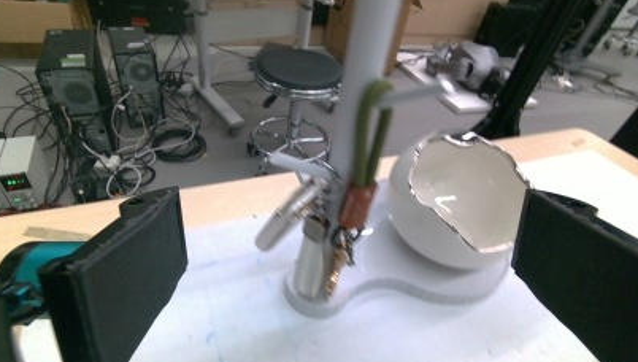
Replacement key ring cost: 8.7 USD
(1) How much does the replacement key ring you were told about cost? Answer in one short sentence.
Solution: The replacement key ring costs 8.7 USD.
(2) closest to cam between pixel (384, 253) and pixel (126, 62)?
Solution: pixel (384, 253)
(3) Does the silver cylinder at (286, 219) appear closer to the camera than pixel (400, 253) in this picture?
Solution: yes
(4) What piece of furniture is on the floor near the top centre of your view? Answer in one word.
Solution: Stool
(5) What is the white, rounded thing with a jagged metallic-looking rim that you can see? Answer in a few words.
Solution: A white bowl
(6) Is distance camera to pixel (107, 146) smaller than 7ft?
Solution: yes
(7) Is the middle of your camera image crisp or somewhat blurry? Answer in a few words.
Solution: Somewhat blurry
